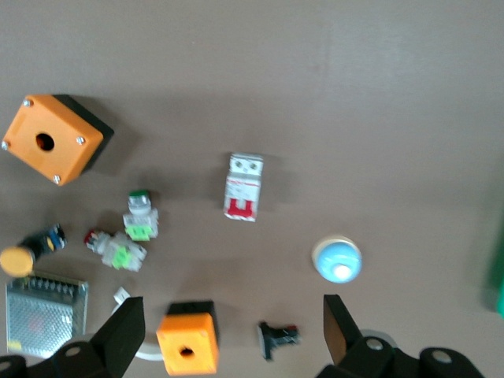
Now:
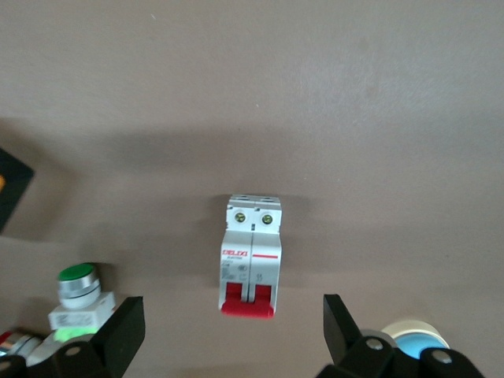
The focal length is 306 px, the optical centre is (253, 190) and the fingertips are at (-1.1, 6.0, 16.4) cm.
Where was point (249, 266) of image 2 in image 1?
[242, 190]
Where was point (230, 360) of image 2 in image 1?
[227, 254]
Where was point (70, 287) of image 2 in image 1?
[135, 203]
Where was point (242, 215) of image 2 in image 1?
[239, 163]
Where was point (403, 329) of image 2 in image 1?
[333, 240]
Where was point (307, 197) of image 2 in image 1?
[279, 156]
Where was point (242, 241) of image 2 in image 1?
[239, 176]
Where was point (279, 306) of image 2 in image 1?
[259, 223]
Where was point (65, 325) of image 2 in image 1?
[132, 224]
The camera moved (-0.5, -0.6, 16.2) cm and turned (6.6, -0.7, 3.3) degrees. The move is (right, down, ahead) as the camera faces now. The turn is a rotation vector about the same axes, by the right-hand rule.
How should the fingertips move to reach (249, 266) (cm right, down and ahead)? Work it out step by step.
In image 1: (242, 190)
Lens distortion: small
With the camera's turn undone = (242, 190) rotated by (-6.6, 0.7, -3.3) degrees = (247, 226)
Parallax in y = 226 - 266 = -40 px
Pixels from centre = 226 - 190 = 36 px
Depth = (focal length * move down - pixels from centre * move ahead) / parallax = (306 * (-0.6) - 36 * 16.2) / (-40) = (-183.6 - 583.2) / (-40) = -766.8 / (-40) = 19.2 cm
Right of the camera = (x - centre x) * depth / focal length = (249 - 253) * 19.2 / 306 = -0.3 cm
Down from the camera = (y - centre y) * depth / focal length = (266 - 190) * 19.2 / 306 = 4.8 cm
From the fingertips = (right, down, depth) - fingertips = (-0.3, 4.8, 19.2) - (-1.1, 6.0, 16.4) = (0.8, -1.2, 2.8) cm
Between the fingers? no
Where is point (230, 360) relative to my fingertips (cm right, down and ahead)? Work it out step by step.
In image 1: (227, 254)
Lens distortion: small
With the camera's turn undone = (227, 254) rotated by (-6.6, 0.7, -3.3) degrees = (235, 293)
Parallax in y = 293 - 360 = -67 px
Pixels from centre = 293 - 190 = 103 px
Depth = (focal length * move down - pixels from centre * move ahead) / parallax = (306 * (-0.6) - 103 * 16.2) / (-67) = (-183.6 - 1668.6) / (-67) = -1852.2 / (-67) = 27.6 cm
Right of the camera ≈ -2.1 cm
Down from the camera ≈ 15.5 cm
From the fingertips = (right, down, depth) - fingertips = (-2.1, 15.5, 27.6) - (-1.1, 6.0, 16.4) = (-1.0, 9.5, 11.2) cm
Between the fingers? no
